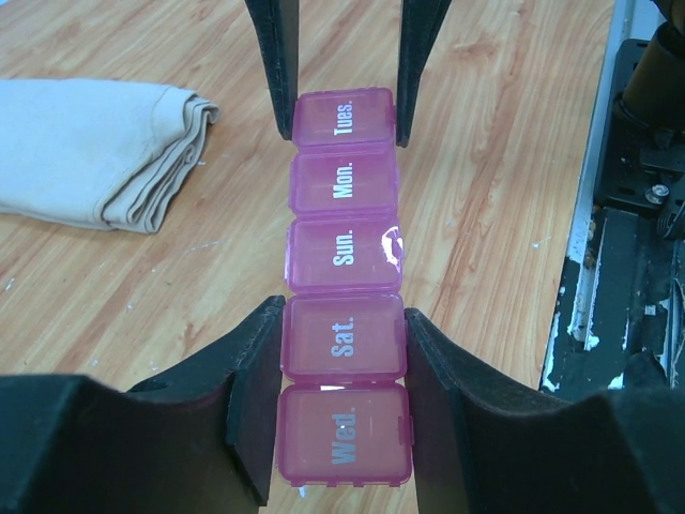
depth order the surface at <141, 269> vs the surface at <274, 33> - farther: surface at <141, 269>
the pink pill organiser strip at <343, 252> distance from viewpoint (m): 0.14
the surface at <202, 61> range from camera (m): 0.42
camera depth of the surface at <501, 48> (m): 0.40
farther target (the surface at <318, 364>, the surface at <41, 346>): surface at <41, 346>
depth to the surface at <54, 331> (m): 0.27
